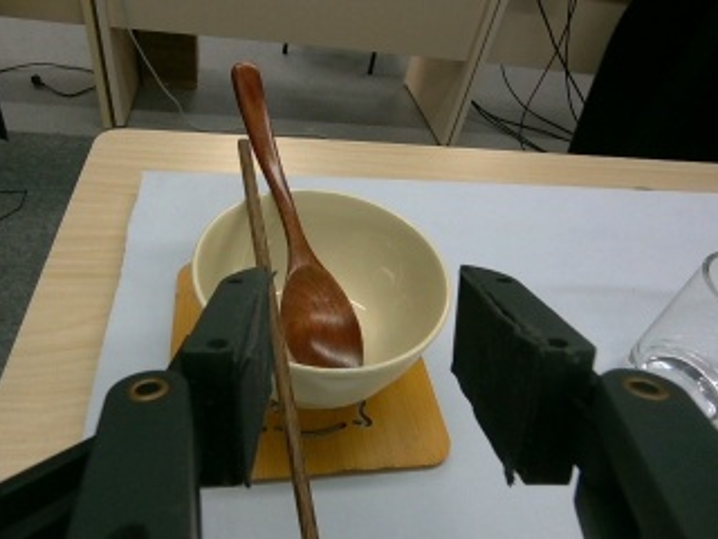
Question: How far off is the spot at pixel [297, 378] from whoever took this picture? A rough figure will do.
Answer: roughly 19 centimeters

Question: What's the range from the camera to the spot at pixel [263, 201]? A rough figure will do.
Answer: roughly 26 centimeters

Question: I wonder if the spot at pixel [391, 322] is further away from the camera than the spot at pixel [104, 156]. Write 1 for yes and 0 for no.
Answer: 0

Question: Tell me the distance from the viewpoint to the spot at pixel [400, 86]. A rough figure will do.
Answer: roughly 226 centimeters

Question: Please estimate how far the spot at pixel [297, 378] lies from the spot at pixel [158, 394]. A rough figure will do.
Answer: roughly 13 centimeters

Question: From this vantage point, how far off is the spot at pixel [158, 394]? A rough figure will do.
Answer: roughly 6 centimeters

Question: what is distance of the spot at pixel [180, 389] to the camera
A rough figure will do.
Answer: roughly 6 centimeters

